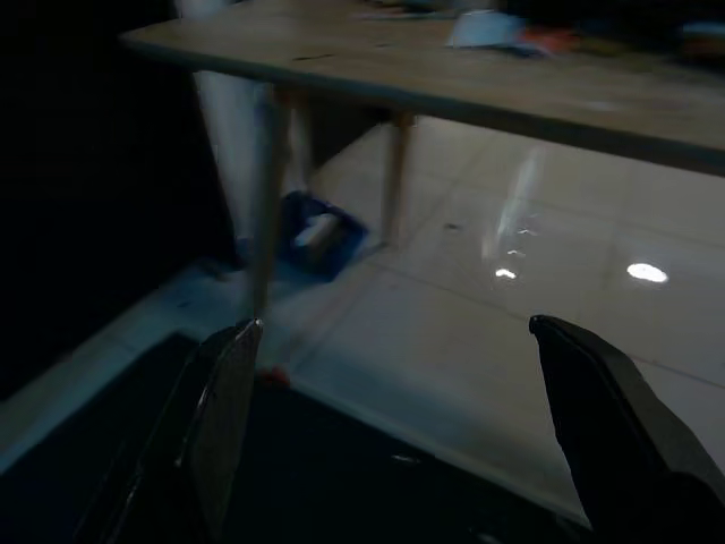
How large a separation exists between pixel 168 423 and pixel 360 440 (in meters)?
0.907

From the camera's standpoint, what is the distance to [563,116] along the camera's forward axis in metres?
0.344

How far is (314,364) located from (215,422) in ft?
3.367

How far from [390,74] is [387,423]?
726mm

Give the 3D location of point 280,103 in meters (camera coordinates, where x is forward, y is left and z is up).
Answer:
(0.642, 0.113, 0.224)

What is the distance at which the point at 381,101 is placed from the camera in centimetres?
41.7

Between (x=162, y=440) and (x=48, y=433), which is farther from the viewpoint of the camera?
(x=48, y=433)

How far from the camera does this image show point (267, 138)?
0.681m

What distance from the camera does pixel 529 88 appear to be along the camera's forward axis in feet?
1.254

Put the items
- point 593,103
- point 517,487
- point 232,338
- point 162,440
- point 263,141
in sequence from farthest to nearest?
point 517,487 → point 263,141 → point 593,103 → point 232,338 → point 162,440

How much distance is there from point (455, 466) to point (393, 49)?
28.86 inches

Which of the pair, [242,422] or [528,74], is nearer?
[242,422]

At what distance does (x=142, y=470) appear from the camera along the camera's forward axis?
64 millimetres

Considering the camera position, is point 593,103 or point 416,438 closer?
point 593,103

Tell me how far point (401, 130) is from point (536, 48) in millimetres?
638

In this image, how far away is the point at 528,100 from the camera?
14.34 inches

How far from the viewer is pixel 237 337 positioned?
0.096m

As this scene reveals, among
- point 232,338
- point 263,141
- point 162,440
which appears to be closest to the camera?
point 162,440

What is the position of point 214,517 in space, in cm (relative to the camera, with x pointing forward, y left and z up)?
(7.3, 2.3, -4.0)

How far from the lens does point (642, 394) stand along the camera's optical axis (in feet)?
0.251

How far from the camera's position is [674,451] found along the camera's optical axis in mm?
69

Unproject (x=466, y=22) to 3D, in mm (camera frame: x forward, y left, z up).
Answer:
(535, -121, 281)

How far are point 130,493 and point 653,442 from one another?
0.243ft
